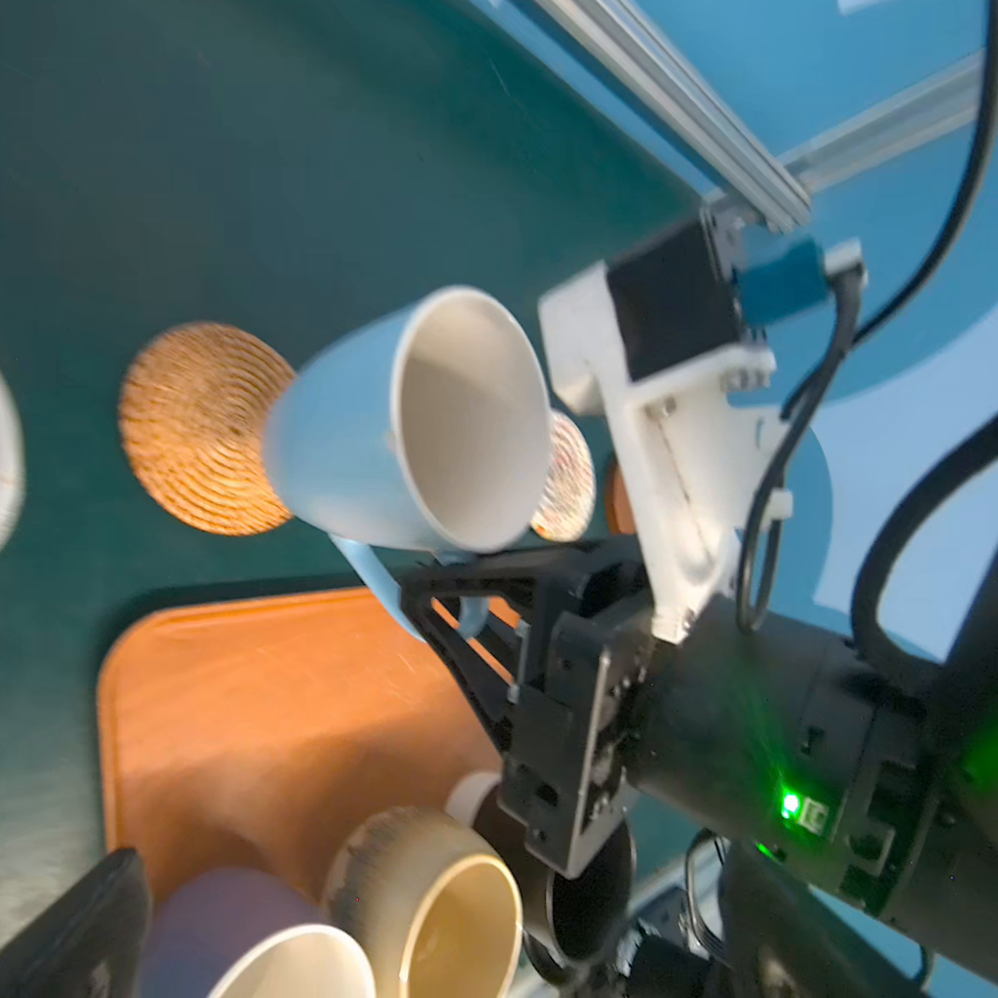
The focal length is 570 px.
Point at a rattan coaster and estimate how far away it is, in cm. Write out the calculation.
Pixel: (206, 382)
Opposite edges: (202, 529), (208, 323)
Size in the image = √((208 - 202)² + (529 - 323)²) = 206 px
Actual size ≈ 10.2 cm
Distance = focal length · actual size / size in the image = 570 · 10.2 / 206 = 28.2 cm
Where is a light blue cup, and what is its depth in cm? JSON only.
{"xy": [365, 478], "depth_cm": 18.0}
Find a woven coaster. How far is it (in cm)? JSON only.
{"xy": [564, 513], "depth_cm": 49.0}
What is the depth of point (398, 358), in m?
0.166
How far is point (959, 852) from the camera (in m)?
0.107
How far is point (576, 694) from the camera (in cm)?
13.1
